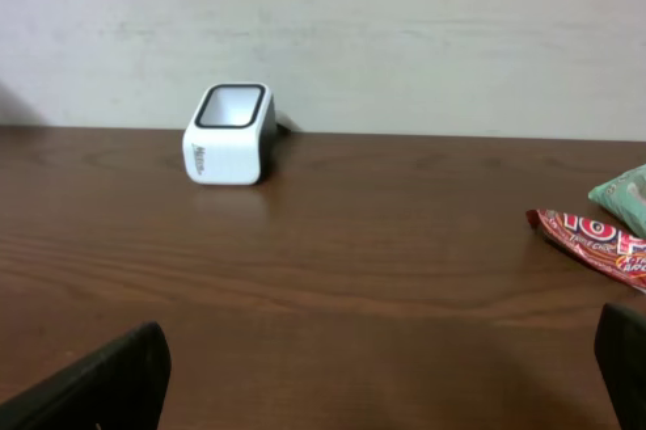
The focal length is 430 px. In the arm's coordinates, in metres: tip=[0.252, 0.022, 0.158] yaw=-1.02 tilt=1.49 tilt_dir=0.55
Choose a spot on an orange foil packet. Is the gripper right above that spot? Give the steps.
Orange foil packet: at (620, 254)
Spot straight below the gripper: below the image
Offset right in the image ~ 0.207 m
Offset up in the image ~ 0.221 m
Image right, in the arm's axes = (cos(yaw), sin(yaw)) = (cos(-1.02), sin(-1.02)) = (0.523, -0.852)
Image up, in the arm's axes = (-sin(yaw), cos(yaw)) = (0.852, 0.523)
Move = offset right * image right + offset up * image up = 0.207 * (0.523, -0.852) + 0.221 * (0.852, 0.523) = (0.297, -0.061) m
Goal = tip + move = (0.252, 0.022) + (0.297, -0.061) = (0.549, -0.039) m
Length of the move = sqrt(0.297**2 + (-0.061)**2) = 0.303 m
Lined up (within 0.02 m)? 0.303 >= 0.02, so no
